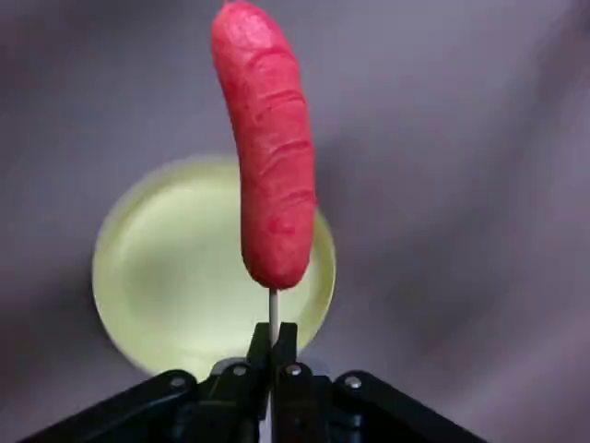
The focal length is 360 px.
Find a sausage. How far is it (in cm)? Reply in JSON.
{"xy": [268, 148], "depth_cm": 11.3}
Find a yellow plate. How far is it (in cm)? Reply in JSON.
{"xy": [157, 268], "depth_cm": 27.9}
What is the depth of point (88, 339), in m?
0.281
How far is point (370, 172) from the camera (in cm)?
30.3
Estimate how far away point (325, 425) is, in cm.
7.9
